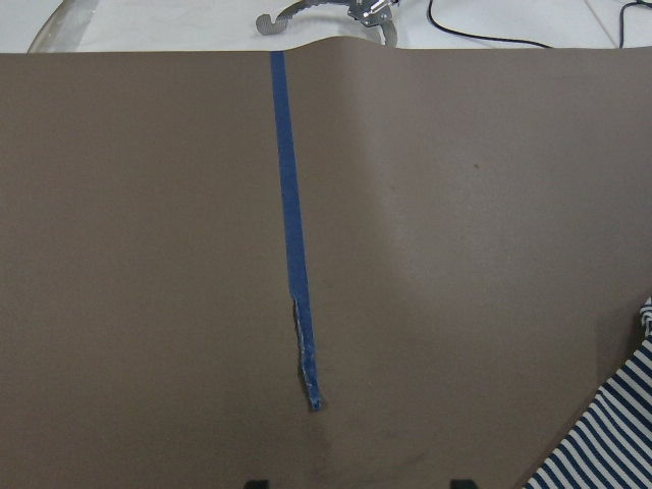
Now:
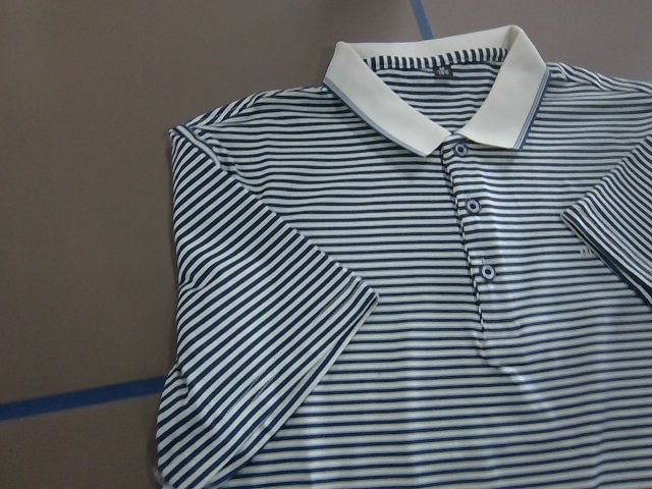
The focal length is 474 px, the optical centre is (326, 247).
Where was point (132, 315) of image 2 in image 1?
out of view
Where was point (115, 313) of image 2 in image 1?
out of view
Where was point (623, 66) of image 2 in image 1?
out of view
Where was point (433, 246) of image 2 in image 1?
out of view
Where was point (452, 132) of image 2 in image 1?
out of view
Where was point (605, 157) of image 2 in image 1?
out of view
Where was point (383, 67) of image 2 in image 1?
out of view
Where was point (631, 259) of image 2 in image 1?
out of view
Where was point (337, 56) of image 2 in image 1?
out of view
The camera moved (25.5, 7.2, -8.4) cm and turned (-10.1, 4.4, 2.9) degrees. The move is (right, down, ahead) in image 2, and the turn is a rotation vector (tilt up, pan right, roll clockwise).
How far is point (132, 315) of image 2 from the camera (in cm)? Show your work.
Same point in image 1: out of view, so can't triangulate
Depth: about 30.4 cm
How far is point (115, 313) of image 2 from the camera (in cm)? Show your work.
Same point in image 1: out of view, so can't triangulate
Depth: about 30.3 cm
